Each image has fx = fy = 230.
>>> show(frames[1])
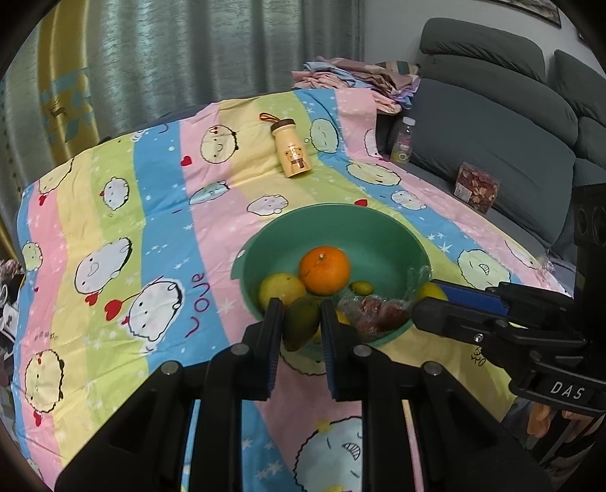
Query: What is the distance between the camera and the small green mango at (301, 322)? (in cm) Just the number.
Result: 10.8
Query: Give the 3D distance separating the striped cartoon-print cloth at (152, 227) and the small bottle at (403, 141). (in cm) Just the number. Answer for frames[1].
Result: 73.5
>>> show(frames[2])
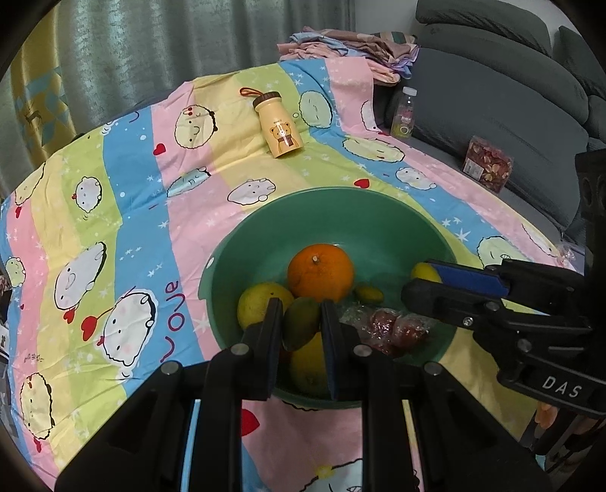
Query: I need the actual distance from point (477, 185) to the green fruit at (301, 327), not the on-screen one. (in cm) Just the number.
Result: 54.7
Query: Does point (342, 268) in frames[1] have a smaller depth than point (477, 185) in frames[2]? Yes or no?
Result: Yes
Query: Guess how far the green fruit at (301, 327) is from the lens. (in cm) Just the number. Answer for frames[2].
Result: 10.7
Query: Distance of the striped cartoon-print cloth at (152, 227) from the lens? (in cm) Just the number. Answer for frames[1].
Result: 42.4
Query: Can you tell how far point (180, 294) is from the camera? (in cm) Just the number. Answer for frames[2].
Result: 25.1
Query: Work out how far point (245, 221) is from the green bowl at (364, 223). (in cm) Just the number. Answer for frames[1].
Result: 21.2
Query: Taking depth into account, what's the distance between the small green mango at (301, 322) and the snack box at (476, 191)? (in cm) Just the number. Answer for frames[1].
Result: 61.6
